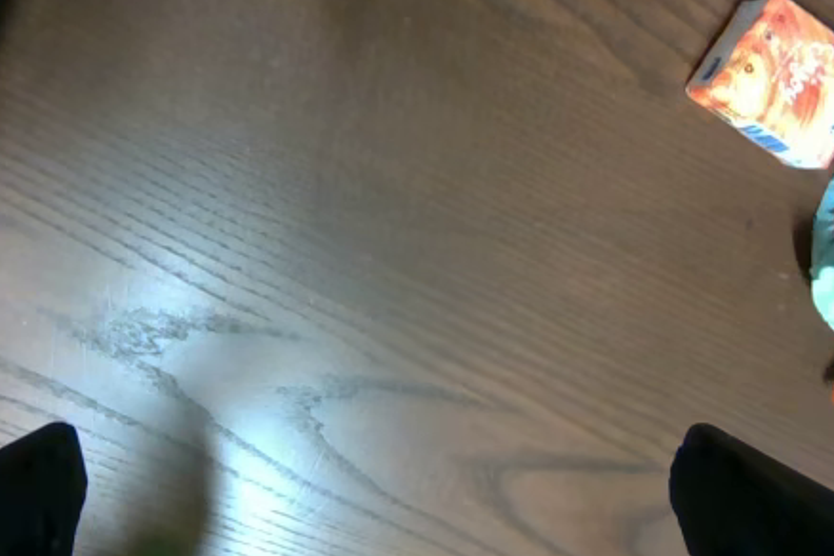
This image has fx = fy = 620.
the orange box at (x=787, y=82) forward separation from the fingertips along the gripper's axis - 21.6 centimeters
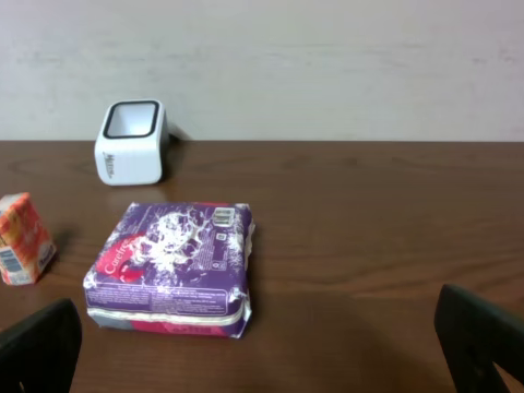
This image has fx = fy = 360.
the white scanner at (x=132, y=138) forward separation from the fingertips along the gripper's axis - 38.1 centimeters
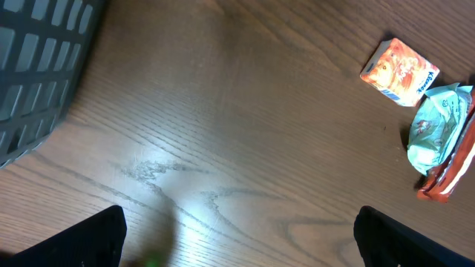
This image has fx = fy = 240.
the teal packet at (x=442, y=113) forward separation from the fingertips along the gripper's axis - 20.8 centimeters
